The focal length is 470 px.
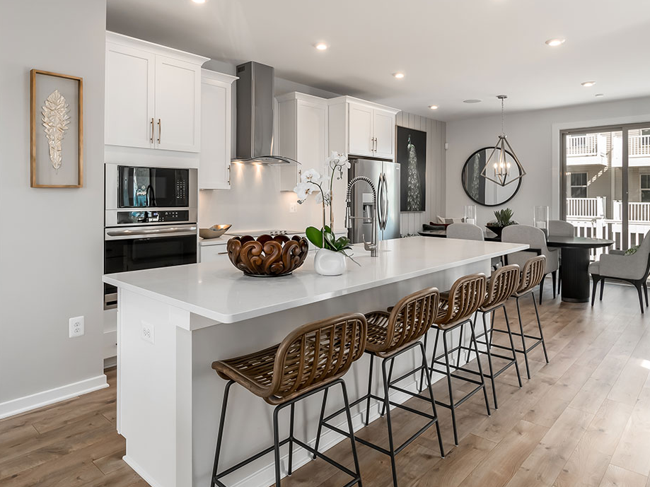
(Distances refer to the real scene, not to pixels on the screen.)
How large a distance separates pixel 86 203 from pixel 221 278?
1384 millimetres

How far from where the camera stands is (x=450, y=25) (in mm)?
3548

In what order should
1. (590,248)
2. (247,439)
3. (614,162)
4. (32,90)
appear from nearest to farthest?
(247,439) < (32,90) < (590,248) < (614,162)

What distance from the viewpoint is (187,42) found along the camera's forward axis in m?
4.00

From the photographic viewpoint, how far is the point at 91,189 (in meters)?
2.96

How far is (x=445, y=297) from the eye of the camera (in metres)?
2.80

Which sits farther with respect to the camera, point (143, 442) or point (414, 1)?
point (414, 1)

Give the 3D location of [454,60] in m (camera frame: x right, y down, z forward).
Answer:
(1.26, -1.78, 4.44)

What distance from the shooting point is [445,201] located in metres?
8.02

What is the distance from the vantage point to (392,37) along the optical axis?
3832 mm

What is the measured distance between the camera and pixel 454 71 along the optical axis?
484 cm

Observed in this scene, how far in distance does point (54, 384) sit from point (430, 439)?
222cm

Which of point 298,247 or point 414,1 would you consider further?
point 414,1

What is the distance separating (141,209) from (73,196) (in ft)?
1.78

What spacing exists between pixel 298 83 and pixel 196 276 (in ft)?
12.5

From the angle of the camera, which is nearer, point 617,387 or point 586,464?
point 586,464

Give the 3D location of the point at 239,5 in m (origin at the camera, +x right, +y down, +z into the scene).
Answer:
(-0.60, -1.68, 3.21)

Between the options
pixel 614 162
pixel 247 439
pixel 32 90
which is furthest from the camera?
pixel 614 162

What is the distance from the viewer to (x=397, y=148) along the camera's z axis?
6.88 metres

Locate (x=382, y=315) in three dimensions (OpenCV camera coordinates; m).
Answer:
(0.29, 0.36, 2.39)

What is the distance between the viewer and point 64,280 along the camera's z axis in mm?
2878

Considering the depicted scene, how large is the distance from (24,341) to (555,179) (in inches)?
266

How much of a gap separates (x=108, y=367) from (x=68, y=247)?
1.05 m
